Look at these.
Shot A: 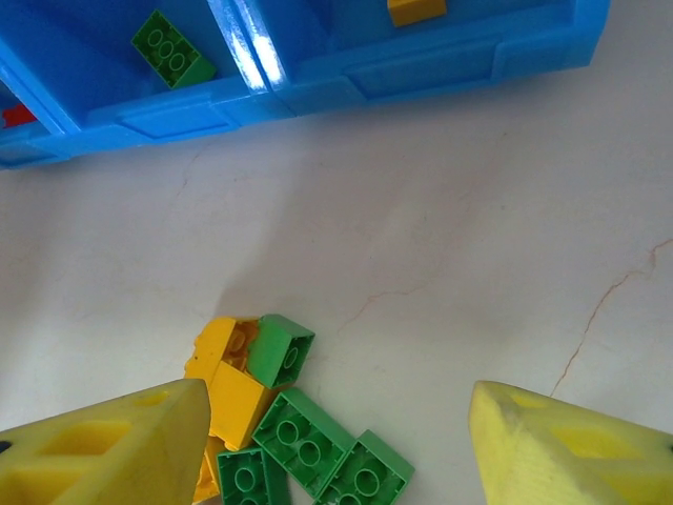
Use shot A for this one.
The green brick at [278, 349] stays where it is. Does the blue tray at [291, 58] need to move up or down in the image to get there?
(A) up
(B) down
(B)

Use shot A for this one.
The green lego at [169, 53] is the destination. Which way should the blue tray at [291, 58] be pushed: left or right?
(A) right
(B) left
(B)

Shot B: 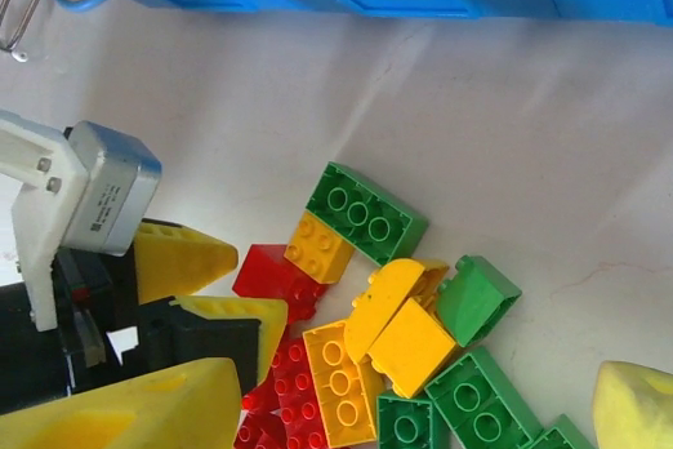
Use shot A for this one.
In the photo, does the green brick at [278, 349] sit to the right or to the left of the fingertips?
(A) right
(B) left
(B)

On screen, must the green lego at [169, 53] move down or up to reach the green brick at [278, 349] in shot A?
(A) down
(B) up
(A)

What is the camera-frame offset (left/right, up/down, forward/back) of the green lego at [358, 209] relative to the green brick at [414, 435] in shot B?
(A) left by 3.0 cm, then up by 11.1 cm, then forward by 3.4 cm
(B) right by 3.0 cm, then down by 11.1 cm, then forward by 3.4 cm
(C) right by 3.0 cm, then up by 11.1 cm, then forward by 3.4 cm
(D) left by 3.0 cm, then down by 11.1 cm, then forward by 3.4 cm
(A)

